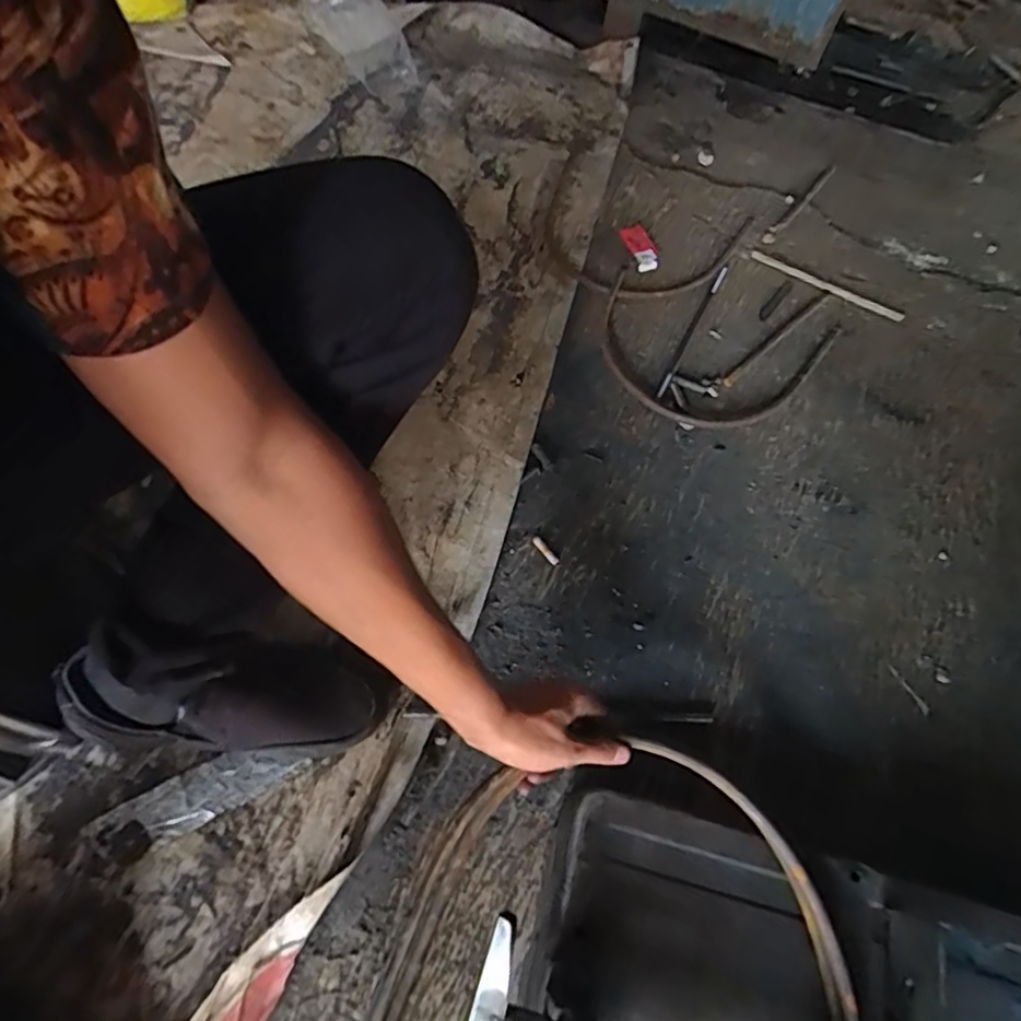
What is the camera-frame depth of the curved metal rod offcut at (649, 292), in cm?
95.0
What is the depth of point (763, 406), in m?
0.809
